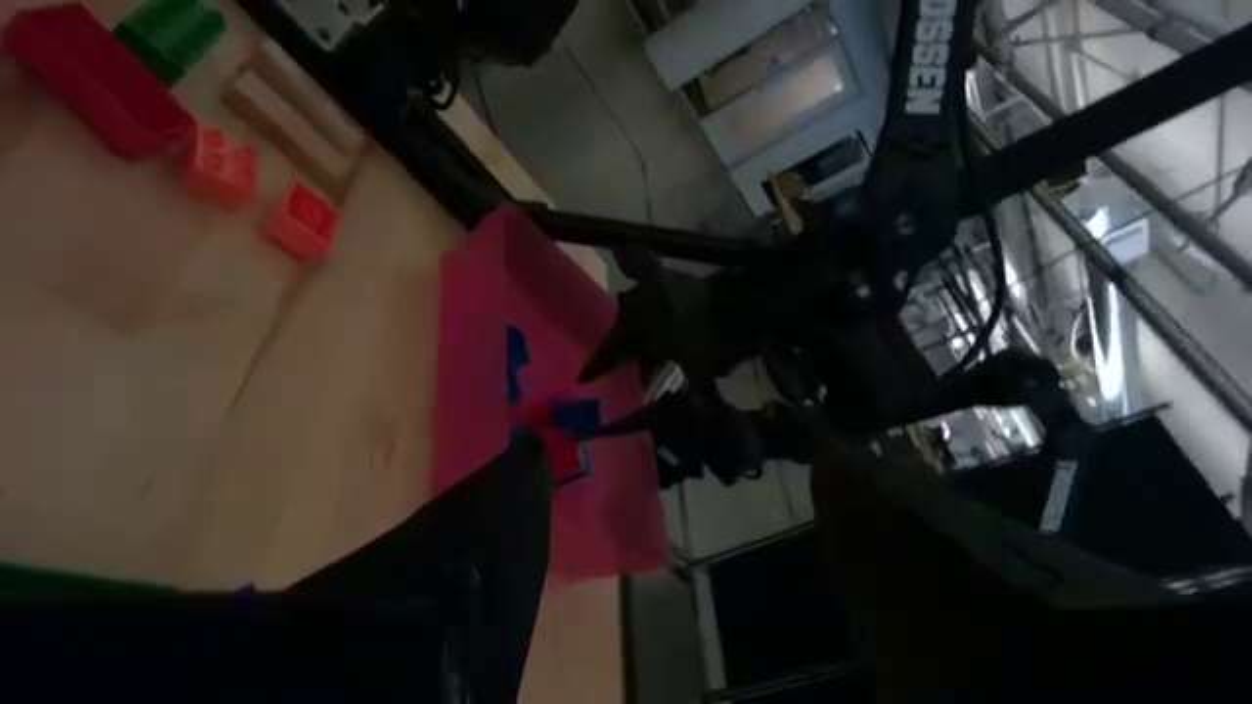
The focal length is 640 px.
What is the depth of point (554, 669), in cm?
41.3
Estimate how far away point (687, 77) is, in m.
4.683
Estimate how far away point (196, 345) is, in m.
0.293
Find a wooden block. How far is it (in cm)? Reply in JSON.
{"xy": [249, 96], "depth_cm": 37.8}
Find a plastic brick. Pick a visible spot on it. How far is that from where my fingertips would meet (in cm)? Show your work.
Where the fingertips would meet: at (689, 468), depth ≈ 11.0 cm
Plastic brick: at (63, 45), depth ≈ 27.4 cm
Ahead = object depth - fingertip depth = 27.4 - 11.0 = 16.4 cm
Right of the fingertips ≈ -25.8 cm
Down from the fingertips ≈ -15.5 cm
Total distance = sqrt(ahead^2 + right^2 + down^2) = sqrt(16.4^2 + (-25.8)^2 + (-15.5)^2) = 34.3 cm
